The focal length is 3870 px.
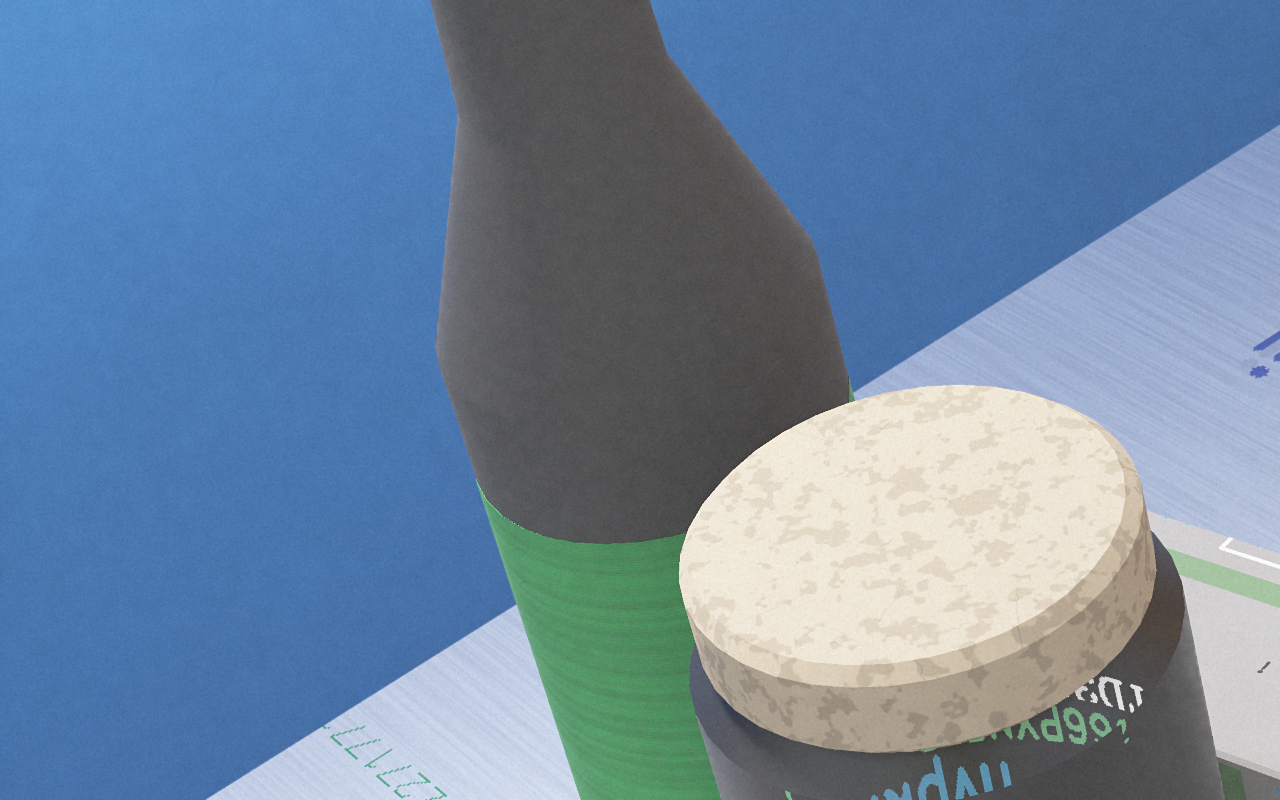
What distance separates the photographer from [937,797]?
19.53 inches

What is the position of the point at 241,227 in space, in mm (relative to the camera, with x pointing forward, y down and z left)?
(867, -39, 89)

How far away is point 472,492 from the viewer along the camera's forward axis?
36.77 inches

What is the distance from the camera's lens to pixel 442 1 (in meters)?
0.55

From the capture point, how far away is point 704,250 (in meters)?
0.56

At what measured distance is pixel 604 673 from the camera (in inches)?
23.55

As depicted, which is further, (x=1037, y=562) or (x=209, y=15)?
(x=209, y=15)

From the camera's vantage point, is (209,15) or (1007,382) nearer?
(1007,382)

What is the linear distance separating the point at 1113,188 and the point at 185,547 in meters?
0.28

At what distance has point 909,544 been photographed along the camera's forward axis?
507mm

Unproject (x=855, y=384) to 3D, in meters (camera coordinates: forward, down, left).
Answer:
(0.993, -0.004, -0.055)

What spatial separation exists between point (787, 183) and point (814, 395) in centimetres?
37.8

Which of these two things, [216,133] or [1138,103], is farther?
[1138,103]

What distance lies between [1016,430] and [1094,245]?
0.30m

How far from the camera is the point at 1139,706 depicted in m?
0.50

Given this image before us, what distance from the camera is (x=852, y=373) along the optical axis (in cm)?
99.1

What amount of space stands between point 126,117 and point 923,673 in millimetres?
393
